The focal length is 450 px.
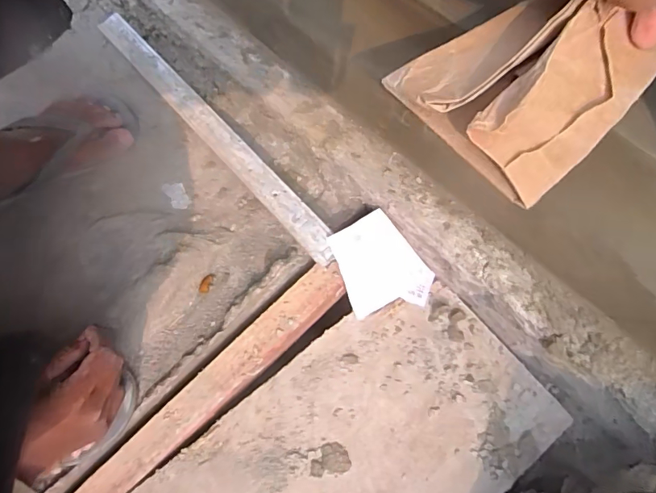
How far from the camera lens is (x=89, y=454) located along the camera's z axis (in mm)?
467

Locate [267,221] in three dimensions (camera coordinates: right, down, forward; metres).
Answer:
(-0.071, -0.030, 0.533)

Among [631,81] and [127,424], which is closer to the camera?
[631,81]

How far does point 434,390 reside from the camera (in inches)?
19.23

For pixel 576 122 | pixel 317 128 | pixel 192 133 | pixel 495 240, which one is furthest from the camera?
pixel 192 133

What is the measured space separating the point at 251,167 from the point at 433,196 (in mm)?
212

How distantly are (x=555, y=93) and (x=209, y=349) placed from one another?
1.339 feet

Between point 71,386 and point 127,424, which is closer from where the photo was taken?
point 71,386

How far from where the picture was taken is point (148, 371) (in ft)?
1.639

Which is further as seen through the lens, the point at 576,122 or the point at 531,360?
the point at 531,360

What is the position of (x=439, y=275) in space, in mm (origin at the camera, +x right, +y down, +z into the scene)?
(132, 34, 528)

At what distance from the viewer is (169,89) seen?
0.570 m

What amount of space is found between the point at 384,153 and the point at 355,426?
297 millimetres

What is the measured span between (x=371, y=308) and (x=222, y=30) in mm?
390

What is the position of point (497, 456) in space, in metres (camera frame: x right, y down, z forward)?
(0.176, 0.217, 0.464)

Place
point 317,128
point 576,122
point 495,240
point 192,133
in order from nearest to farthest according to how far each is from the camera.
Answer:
1. point 576,122
2. point 495,240
3. point 317,128
4. point 192,133

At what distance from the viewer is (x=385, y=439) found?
0.475m

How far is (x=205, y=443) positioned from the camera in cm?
47.2

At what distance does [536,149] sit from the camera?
209 millimetres

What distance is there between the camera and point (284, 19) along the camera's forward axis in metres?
0.471

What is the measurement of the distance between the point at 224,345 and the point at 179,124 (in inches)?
11.56

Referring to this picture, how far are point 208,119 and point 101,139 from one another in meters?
0.138

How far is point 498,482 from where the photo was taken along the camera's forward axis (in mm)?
455
